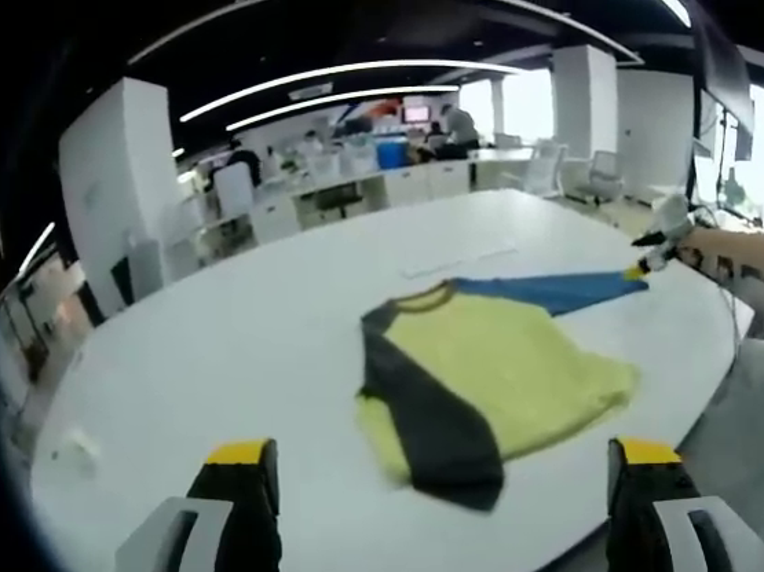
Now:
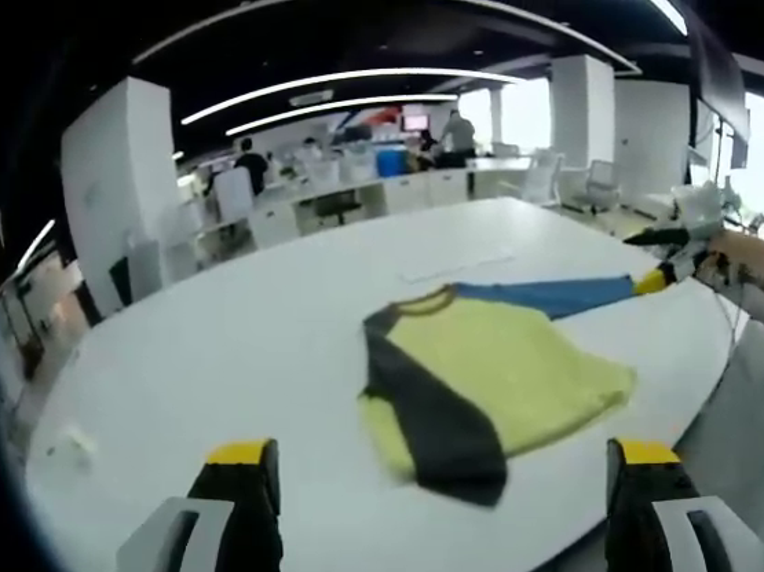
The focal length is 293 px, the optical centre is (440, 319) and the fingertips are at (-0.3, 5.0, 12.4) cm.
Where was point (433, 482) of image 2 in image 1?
[429, 486]
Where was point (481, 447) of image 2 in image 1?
[477, 450]
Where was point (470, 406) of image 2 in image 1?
[467, 407]
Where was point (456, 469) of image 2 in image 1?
[452, 472]
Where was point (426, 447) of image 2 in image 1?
[421, 450]
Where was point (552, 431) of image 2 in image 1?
[551, 433]
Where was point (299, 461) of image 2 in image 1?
[298, 461]
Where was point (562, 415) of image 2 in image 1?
[561, 417]
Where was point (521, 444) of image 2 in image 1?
[518, 447]
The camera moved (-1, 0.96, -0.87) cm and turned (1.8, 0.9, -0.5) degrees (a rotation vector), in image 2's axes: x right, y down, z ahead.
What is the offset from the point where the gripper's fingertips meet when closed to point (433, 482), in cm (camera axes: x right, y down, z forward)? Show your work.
Same point in image 1: (429, 486)
Lens distortion: large, but it has little effect on this depth
Corrected for the turn = (429, 486) rotated by (-1.8, -0.9, 0.5) degrees = (423, 498)
Shift in y = 498 − 482 = 16 px
Pixels from centre = 498 − 319 = 179 px
Depth = (focal length × move down − pixels from centre × move ahead) / shift = (293 × 0.96 − 179 × (-0.87)) / 16 = (281.28 − (-155.73)) / 16 = 437.01 / 16 = 27.3 cm
Right of the camera ≈ -0.7 cm
Down from the camera ≈ 17.1 cm
Offset = (right, down, depth) − fingertips = (-0.7, 17.1, 27.3) − (-0.3, 5.0, 12.4) = (-0.4, 12.1, 14.9) cm
Is that point where the fingertips would close? no
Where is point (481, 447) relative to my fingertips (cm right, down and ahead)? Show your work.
Same point in image 1: (477, 450)
Lens distortion: small
Corrected for the turn = (477, 450) rotated by (-1.8, -0.9, 0.5) degrees = (472, 461)
Shift in y = 461 − 447 = 14 px
Pixels from centre = 461 − 319 = 142 px
Depth = (focal length × move down − pixels from centre × move ahead) / shift = (293 × 0.96 − 142 × (-0.87)) / 14 = (281.28 − (-123.54)) / 14 = 404.82 / 14 = 28.9 cm
Right of the camera ≈ 4.3 cm
Down from the camera ≈ 13.6 cm
Offset = (right, down, depth) − fingertips = (4.3, 13.6, 28.9) − (-0.3, 5.0, 12.4) = (4.6, 8.6, 16.5) cm
Is that point where the fingertips would close? no
